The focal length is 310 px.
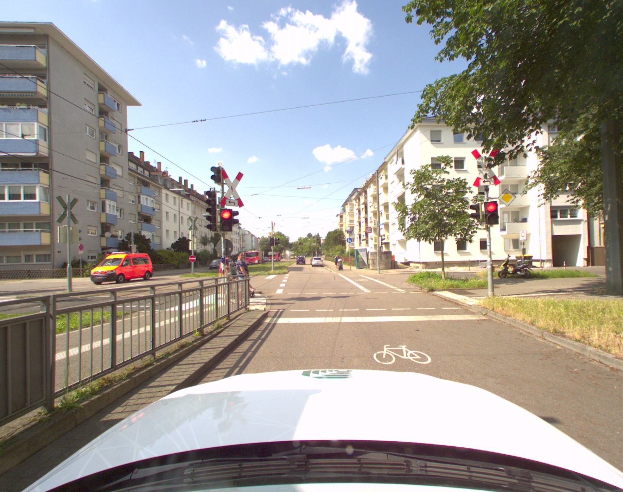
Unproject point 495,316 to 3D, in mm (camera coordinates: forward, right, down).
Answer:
(6828, 4221, 1595)

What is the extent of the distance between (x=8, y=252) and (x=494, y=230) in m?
46.8

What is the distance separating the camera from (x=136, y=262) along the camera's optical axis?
79.4 ft

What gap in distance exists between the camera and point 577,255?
28520 millimetres

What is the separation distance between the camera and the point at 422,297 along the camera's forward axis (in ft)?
34.3

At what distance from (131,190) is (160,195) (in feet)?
28.4

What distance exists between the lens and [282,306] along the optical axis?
9046 millimetres

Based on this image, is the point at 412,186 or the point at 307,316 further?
the point at 412,186

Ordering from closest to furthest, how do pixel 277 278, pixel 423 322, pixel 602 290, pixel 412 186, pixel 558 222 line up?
pixel 423 322
pixel 602 290
pixel 412 186
pixel 277 278
pixel 558 222

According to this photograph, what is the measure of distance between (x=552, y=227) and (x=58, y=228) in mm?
36408

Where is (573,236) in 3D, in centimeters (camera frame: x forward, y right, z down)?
(2894, 2551, -89)

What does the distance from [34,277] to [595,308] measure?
38061mm

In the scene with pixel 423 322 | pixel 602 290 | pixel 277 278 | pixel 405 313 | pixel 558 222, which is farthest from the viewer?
pixel 558 222

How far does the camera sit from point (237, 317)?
7018 mm

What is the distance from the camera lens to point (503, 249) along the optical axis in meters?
30.6

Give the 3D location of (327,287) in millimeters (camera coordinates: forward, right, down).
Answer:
(14785, 803, 1976)

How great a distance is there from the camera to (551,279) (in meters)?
15.0

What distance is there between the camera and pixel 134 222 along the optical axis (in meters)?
45.7

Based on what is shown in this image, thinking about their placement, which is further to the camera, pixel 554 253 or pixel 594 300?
pixel 554 253

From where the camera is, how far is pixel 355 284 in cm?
1583

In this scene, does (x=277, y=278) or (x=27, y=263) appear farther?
(x=27, y=263)

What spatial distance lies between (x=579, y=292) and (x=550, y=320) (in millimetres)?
5579

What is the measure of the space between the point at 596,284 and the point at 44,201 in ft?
131
